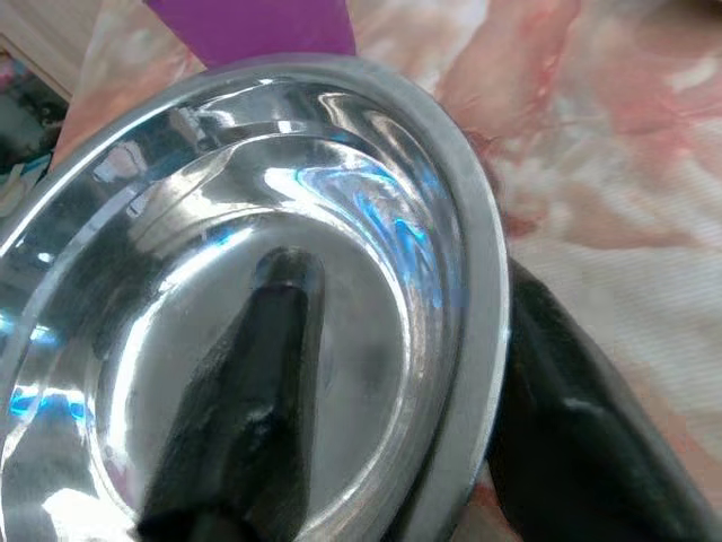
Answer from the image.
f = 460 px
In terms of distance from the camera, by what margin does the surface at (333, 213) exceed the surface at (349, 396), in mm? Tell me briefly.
21 millimeters more distance.

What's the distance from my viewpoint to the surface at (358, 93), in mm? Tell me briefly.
Roughly 113 millimeters.

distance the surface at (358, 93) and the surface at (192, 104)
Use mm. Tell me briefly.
About 62 millimeters apart.

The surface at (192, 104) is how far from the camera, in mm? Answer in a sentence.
The surface at (192, 104) sits about 144 millimeters away.

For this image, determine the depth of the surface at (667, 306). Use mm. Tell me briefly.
About 107 millimeters from the camera.

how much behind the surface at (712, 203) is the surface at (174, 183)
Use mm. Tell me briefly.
Roughly 41 millimeters farther from the camera.

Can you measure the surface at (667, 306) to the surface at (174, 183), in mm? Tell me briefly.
Looks like 150 millimeters.

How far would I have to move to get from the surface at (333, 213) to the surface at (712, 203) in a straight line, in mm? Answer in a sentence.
That's roughly 101 millimeters.

